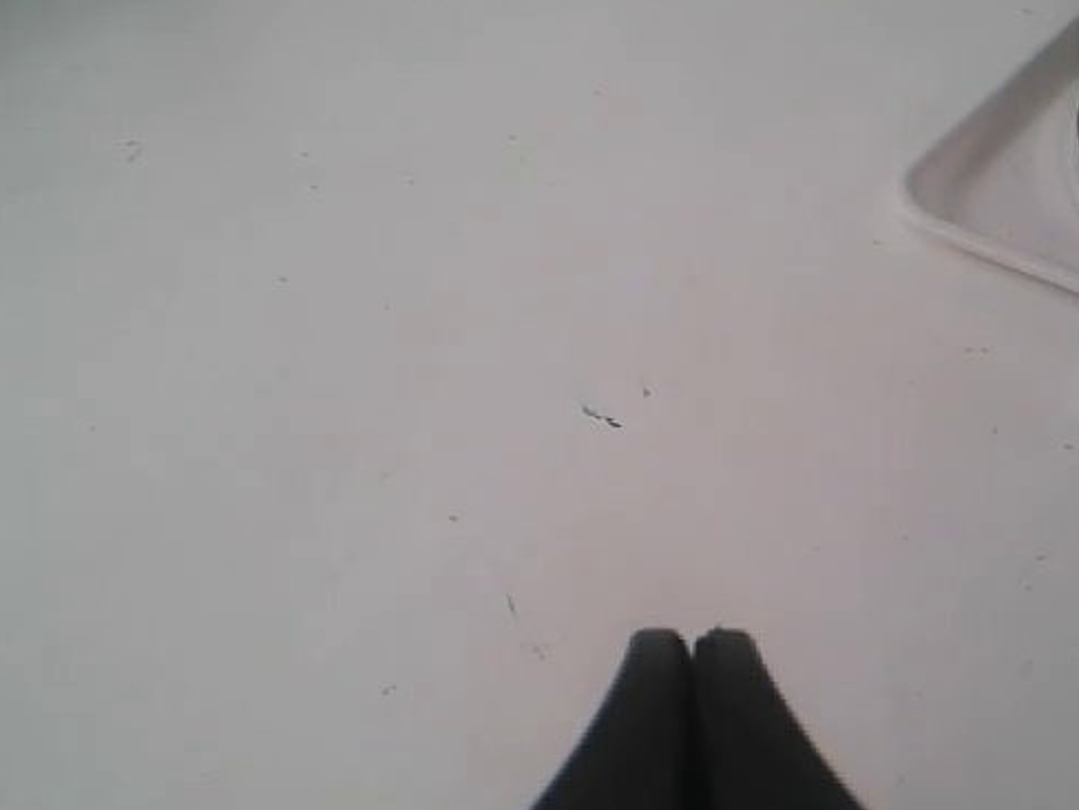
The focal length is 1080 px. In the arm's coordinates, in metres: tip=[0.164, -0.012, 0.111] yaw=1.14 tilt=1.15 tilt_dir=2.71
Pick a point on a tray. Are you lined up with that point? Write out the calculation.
Tray: at (1013, 193)
Going straight down, the gripper lands: below the image
Offset right in the image: about 0.117 m
Offset up in the image: about 0.270 m
Image right, in the arm's axes = (cos(yaw), sin(yaw)) = (cos(1.14), sin(1.14)) = (0.418, 0.909)
Image up, in the arm's axes = (-sin(yaw), cos(yaw)) = (-0.909, 0.418)
Move = offset right * image right + offset up * image up = 0.117 * (0.418, 0.909) + 0.270 * (-0.909, 0.418) = (-0.197, 0.219) m
Goal = tip + move = (0.164, -0.012) + (-0.197, 0.219) = (-0.033, 0.207) m
Length of the move = sqrt((-0.197)^2 + 0.219^2) = 0.295 m
Lined up (within 0.02 m)? 0.295 >= 0.02, so no
